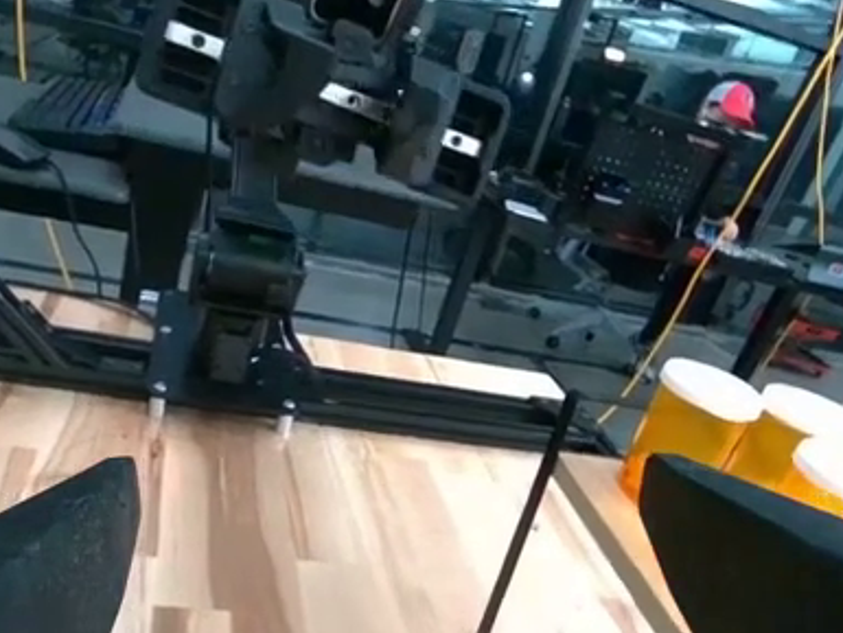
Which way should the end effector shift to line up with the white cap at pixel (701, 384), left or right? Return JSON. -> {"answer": "right"}
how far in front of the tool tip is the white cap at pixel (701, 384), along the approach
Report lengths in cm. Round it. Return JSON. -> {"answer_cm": 21}
